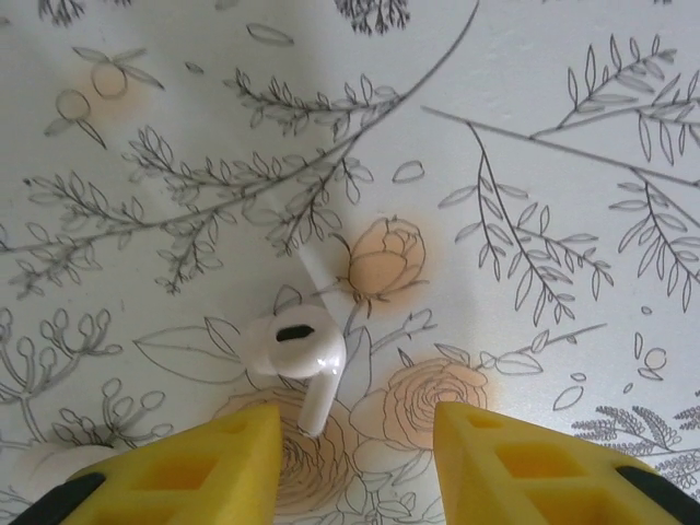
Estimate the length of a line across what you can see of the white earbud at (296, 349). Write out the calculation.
Physical span ≈ 2.5 cm
Edges: (266, 316), (335, 393)
Span in the image = √((335 − 266)² + (393 − 316)²) = 103 px
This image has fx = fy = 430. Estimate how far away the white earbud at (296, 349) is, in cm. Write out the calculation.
Depth = focal length × physical span / span in the image = 430 × 2.5 / 103 = 10.4 cm
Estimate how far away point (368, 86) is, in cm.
8.7
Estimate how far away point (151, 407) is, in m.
0.10
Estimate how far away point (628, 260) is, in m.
0.10
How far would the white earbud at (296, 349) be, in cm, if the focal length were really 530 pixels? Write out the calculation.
Depth = focal length × physical span / span in the image = 530 × 2.5 / 103 = 12.9 cm
